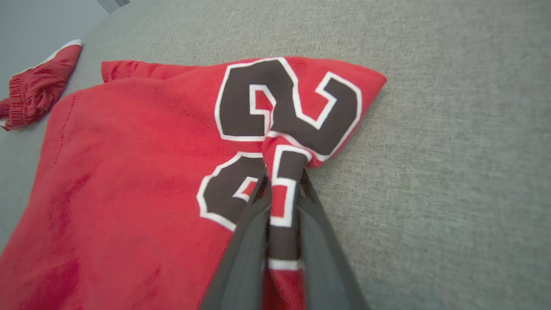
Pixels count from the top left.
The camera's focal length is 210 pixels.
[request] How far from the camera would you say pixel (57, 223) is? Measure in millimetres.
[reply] 118
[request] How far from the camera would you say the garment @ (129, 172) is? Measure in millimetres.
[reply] 119
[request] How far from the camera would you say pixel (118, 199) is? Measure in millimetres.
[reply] 116
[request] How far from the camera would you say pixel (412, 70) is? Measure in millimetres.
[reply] 110
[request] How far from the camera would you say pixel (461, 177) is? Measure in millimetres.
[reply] 85
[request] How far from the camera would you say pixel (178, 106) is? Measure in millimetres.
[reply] 124
